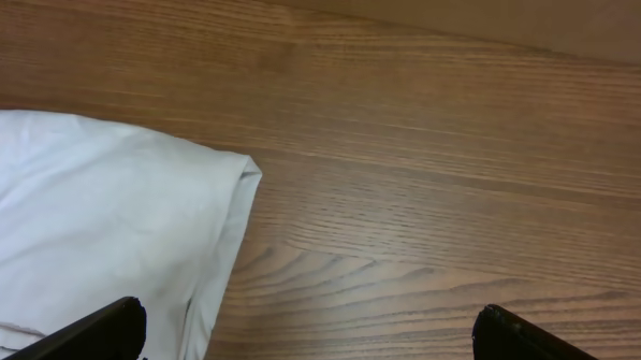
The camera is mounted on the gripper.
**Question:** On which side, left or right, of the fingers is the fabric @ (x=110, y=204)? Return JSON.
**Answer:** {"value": "left"}

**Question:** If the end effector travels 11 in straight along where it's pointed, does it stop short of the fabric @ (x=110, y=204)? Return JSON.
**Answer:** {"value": false}

